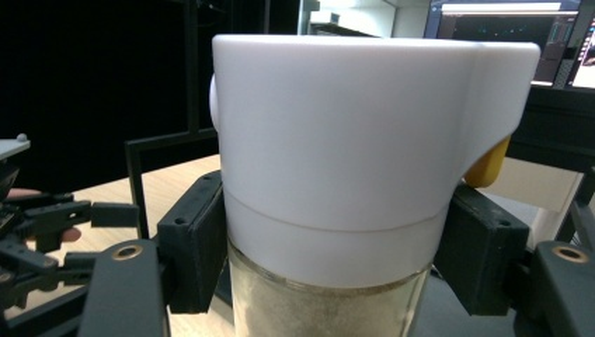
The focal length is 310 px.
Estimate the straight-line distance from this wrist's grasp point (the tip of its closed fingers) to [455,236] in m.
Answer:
0.048

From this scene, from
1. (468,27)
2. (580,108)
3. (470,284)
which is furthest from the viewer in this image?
(468,27)

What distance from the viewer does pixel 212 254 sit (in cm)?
7.7

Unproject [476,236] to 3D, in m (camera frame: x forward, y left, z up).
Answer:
(0.071, -0.042, -0.016)

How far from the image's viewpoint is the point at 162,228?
0.220 feet

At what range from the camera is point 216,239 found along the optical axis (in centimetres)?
8.0

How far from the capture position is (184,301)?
0.072m

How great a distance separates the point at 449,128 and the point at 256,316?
62 mm

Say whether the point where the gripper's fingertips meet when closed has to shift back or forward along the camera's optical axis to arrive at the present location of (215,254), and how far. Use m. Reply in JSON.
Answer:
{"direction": "back", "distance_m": 0.033}

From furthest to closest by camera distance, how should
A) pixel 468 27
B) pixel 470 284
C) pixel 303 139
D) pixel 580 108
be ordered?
pixel 468 27, pixel 580 108, pixel 470 284, pixel 303 139

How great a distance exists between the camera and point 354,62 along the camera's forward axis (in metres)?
0.047

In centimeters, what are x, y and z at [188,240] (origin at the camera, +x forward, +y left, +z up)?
(6.7, 2.4, -1.6)

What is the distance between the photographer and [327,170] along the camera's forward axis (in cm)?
5.5

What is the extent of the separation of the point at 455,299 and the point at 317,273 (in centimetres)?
28.6

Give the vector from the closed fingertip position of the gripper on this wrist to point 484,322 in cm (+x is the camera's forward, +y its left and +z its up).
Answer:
(15.2, -15.5, -12.8)

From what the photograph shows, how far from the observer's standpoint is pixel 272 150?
5.7 cm

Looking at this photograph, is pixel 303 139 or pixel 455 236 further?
pixel 455 236

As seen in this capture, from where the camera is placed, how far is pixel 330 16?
16.559ft

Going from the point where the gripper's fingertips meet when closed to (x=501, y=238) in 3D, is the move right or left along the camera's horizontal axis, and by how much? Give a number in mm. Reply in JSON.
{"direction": "right", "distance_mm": 36}

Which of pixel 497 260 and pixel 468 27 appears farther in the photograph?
pixel 468 27

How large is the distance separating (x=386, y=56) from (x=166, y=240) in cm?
5.8

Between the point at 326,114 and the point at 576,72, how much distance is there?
1.808 m

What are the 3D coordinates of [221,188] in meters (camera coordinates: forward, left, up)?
(0.086, 0.021, -0.006)

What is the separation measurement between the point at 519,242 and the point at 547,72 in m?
1.831

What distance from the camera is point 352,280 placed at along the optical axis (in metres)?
0.064

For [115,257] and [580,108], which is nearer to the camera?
[115,257]

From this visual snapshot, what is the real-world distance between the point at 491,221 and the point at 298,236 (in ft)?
0.146
